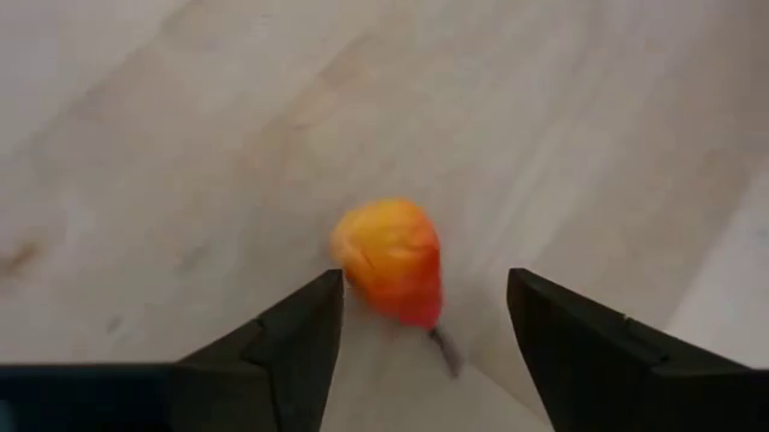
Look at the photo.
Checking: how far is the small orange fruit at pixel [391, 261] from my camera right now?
0.103 meters
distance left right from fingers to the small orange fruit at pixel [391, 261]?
left 0.009 meters
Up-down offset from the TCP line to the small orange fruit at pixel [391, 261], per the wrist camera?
up 0.008 meters
